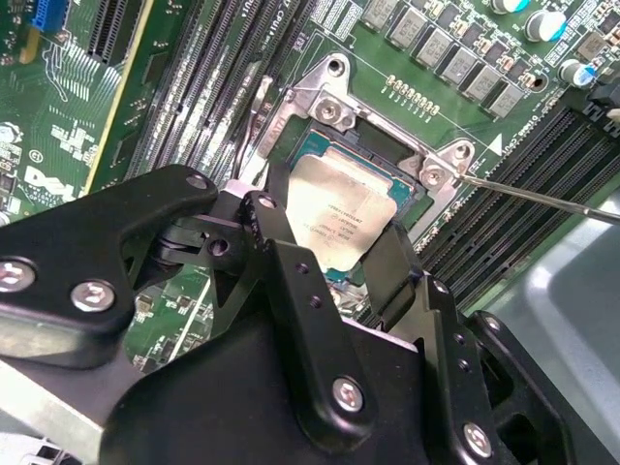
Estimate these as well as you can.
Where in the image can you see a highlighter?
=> No highlighter visible
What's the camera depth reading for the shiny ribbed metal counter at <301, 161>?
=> Can't see any shiny ribbed metal counter
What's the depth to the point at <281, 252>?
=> 8.8 cm
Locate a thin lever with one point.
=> <542, 198>
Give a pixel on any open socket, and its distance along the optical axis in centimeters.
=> <356, 139>, 14.0 cm
